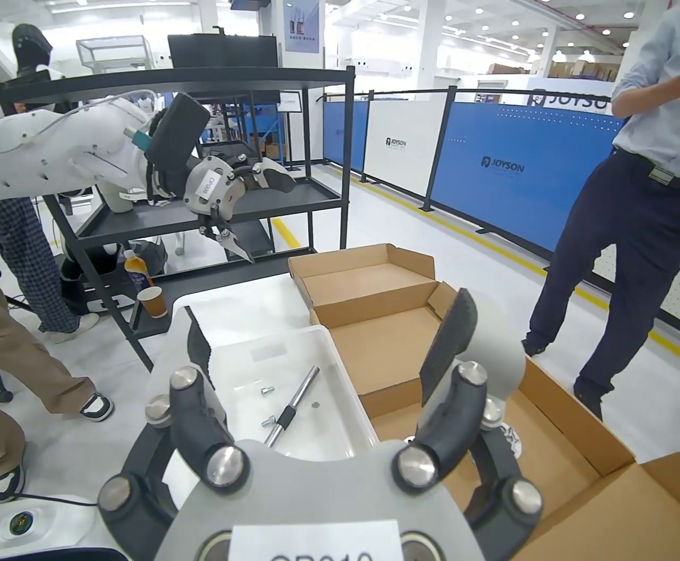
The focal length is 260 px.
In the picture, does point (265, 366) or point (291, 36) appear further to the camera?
point (291, 36)

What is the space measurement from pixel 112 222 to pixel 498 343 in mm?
947

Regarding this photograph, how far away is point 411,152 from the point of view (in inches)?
106.69

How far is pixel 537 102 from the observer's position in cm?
164.6

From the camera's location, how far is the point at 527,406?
0.411m

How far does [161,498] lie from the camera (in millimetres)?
63

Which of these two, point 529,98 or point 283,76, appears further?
point 529,98

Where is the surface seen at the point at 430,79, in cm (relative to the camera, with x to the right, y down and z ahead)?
(141.1, -288.5, 354.2)

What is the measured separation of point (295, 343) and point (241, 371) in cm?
10.7

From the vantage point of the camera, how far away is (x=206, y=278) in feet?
3.376

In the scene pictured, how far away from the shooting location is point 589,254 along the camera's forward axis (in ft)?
2.665

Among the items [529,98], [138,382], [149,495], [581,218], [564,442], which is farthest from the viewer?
[529,98]

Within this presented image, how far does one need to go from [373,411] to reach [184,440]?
15.80 inches

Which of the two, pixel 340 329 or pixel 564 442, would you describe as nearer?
pixel 564 442

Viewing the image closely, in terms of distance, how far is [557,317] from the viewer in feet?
3.267

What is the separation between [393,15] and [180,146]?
5.244 m

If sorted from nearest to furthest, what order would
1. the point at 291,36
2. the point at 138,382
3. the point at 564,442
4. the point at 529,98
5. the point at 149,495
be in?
the point at 149,495 < the point at 564,442 < the point at 138,382 < the point at 529,98 < the point at 291,36

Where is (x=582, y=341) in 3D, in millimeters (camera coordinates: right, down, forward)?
(1303, 333, 1255)

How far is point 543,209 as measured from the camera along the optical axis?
1.743 m

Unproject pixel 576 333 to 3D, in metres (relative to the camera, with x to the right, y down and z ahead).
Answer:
(1.319, 0.300, 1.307)

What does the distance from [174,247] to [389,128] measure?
2.594 metres

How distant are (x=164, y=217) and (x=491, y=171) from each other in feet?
7.569

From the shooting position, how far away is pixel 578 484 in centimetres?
30.9
